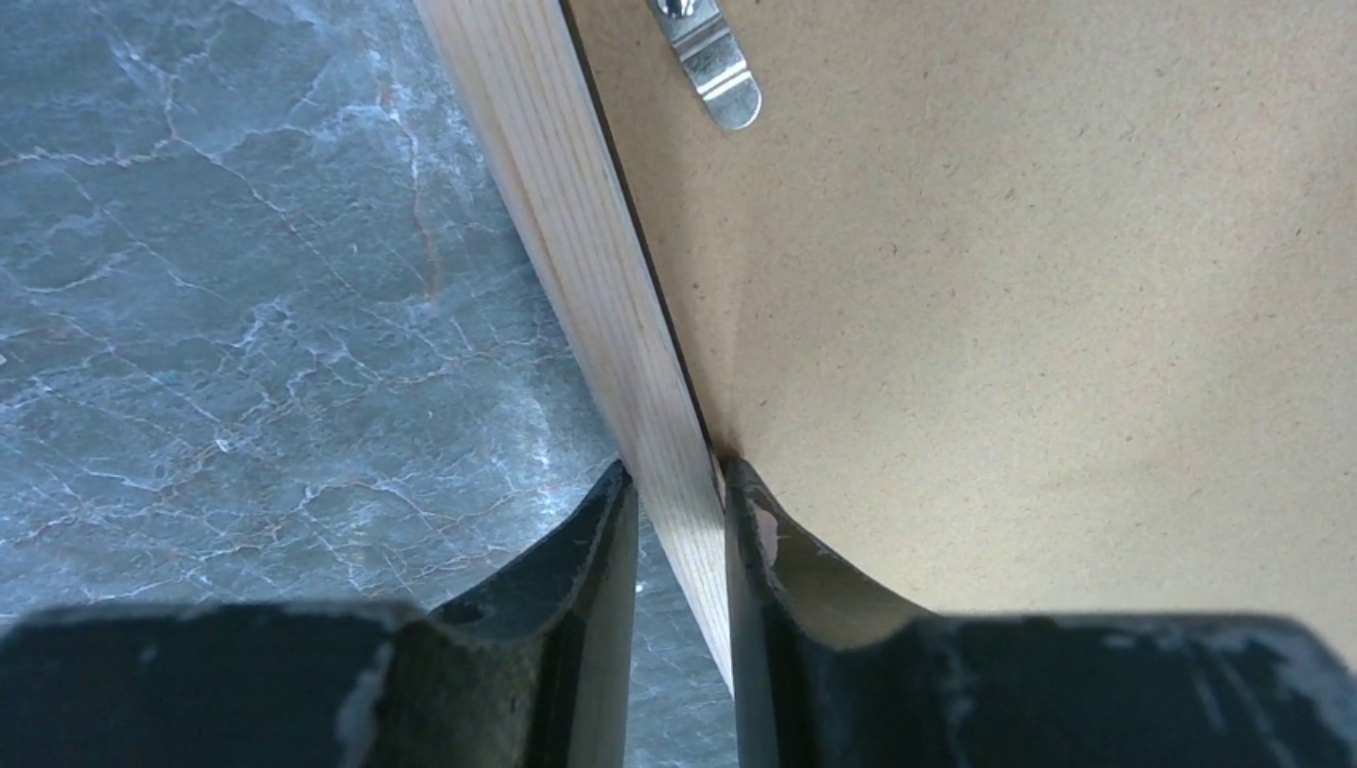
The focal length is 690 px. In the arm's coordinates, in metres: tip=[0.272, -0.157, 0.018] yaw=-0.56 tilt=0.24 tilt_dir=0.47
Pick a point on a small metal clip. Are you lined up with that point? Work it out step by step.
Small metal clip: pixel (704, 44)
Spot straight below the gripper: (677, 458)
Offset right in the picture ≈ 0.005 m
Offset up in the picture ≈ 0.084 m
Picture right, in the arm's axes = (cos(yaw), sin(yaw)) = (cos(-0.56), sin(-0.56)) = (0.847, -0.531)
Picture up, in the arm's axes = (-sin(yaw), cos(yaw)) = (0.531, 0.847)
Move = offset right × picture right + offset up × picture up = 0.005 × (0.847, -0.531) + 0.084 × (0.531, 0.847) = (0.049, 0.068) m
Target = tip + move = (0.272, -0.157) + (0.049, 0.068) = (0.321, -0.089) m
Length of the move = √(0.049² + 0.068²) = 0.084 m
Lined up (within 0.02 m)? 0.084 ≥ 0.02, so no
